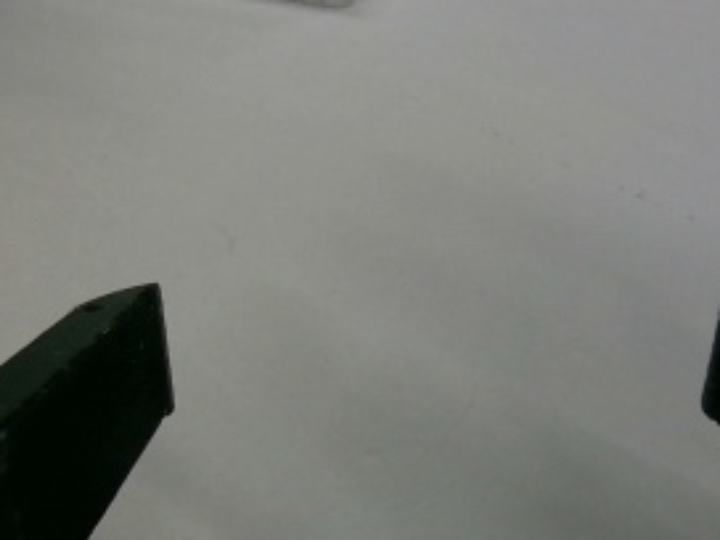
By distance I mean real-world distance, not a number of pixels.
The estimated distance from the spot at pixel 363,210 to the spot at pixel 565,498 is 4 inches.
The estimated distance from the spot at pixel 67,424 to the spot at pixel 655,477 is 4 inches.
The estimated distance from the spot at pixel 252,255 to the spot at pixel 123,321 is 3 inches.
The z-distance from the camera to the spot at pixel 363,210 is 7 inches.
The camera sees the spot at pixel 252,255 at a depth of 6 inches.
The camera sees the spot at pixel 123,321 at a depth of 3 inches.
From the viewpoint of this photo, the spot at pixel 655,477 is 5 inches away.
